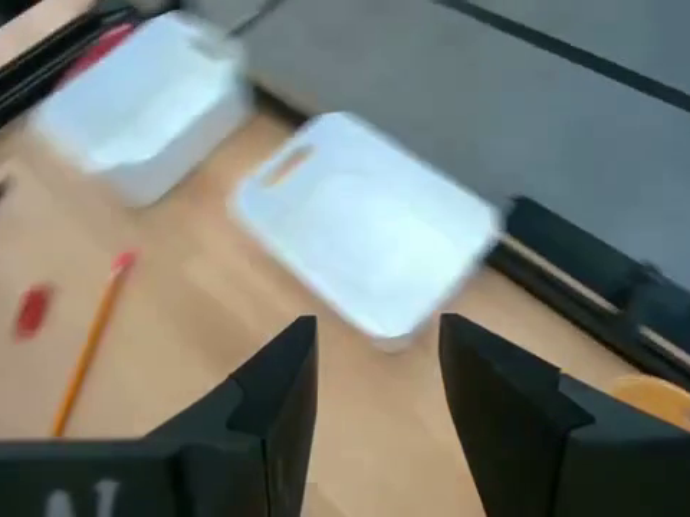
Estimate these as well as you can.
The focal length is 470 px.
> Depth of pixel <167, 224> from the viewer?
19.6 in
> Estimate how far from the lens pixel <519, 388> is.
2.9 in
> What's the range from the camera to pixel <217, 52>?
20.6 in
